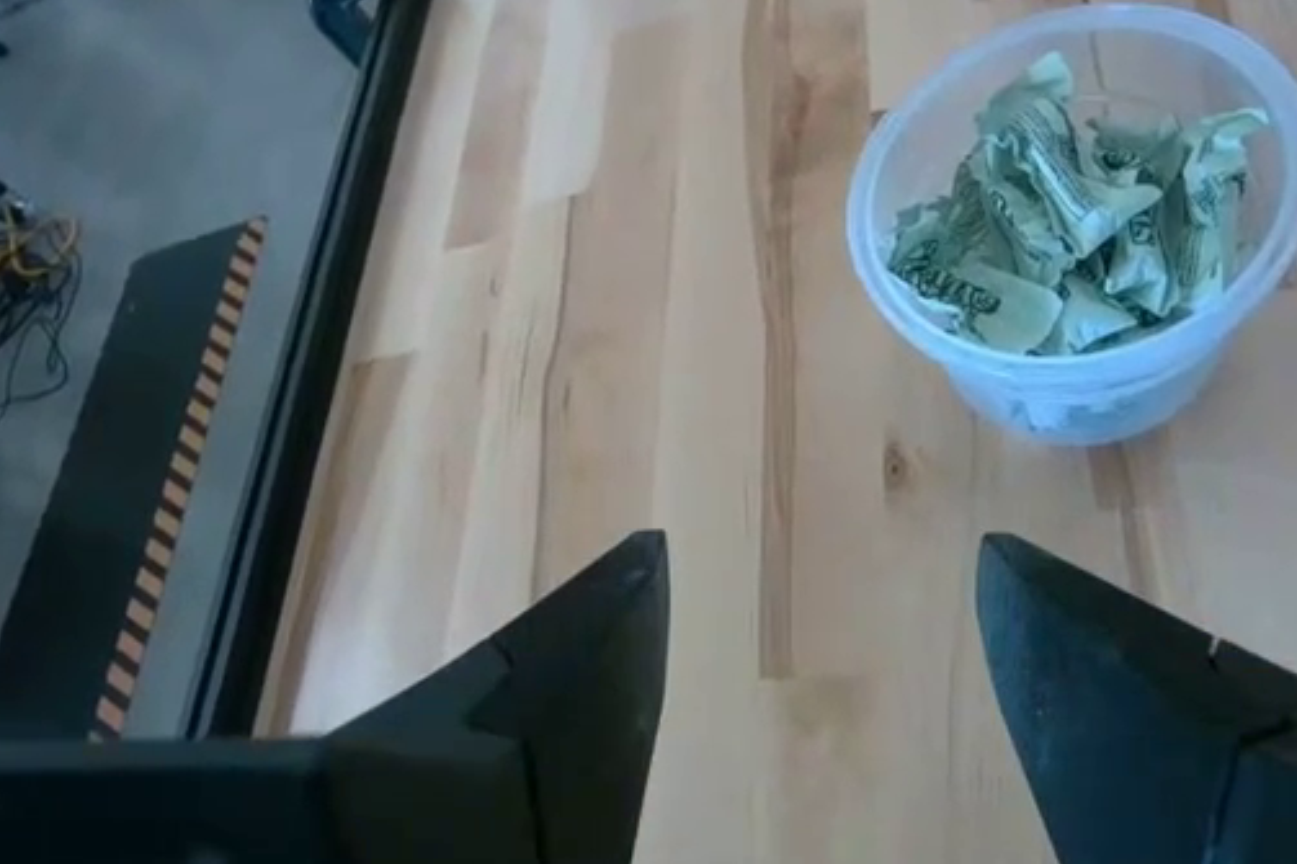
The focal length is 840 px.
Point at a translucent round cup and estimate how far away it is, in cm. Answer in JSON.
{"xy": [1159, 55], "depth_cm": 20.8}
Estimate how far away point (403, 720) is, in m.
0.060
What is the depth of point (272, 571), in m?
0.368
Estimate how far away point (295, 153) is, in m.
2.130
